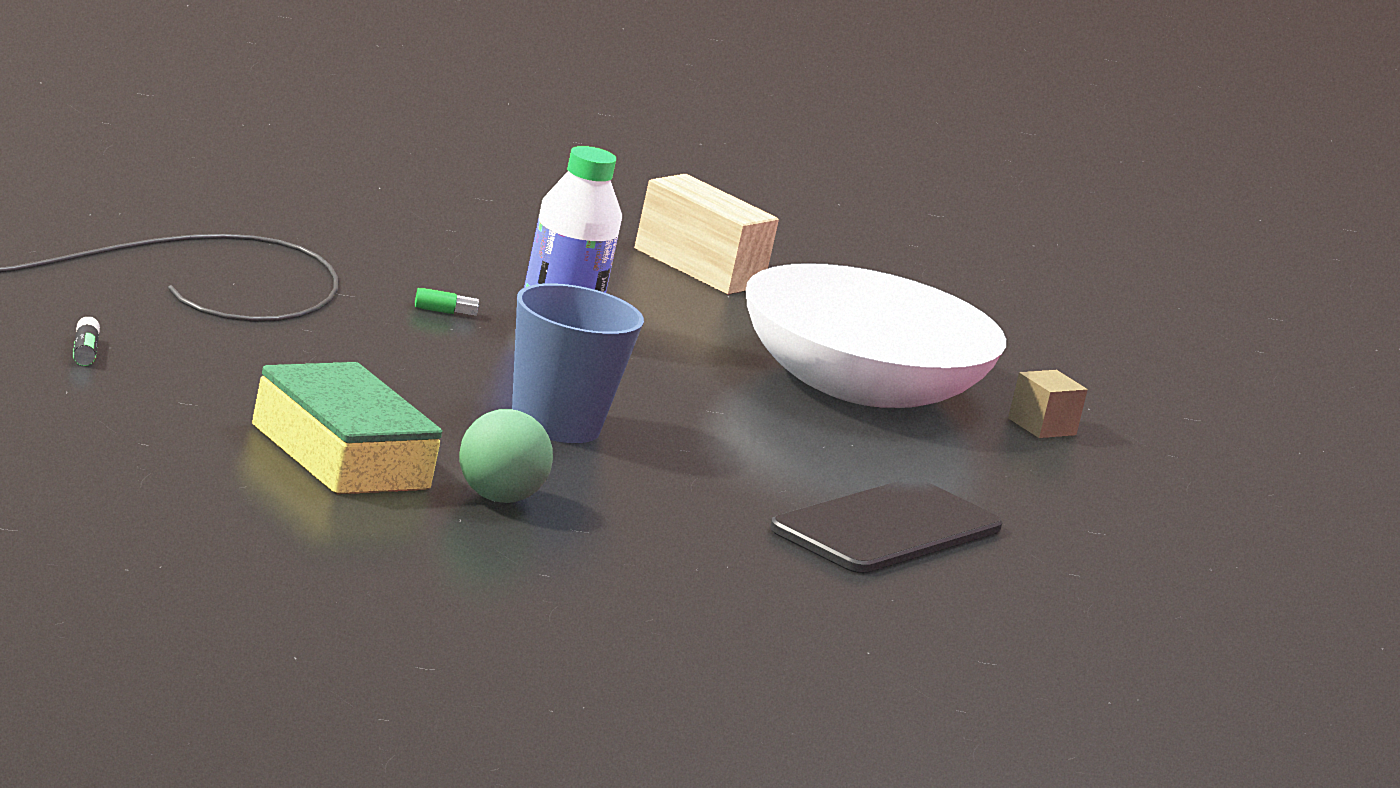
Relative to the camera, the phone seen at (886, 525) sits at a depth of 345 centimetres.
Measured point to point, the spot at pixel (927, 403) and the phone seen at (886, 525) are 22 centimetres apart.
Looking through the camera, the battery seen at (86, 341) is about 344 centimetres away.
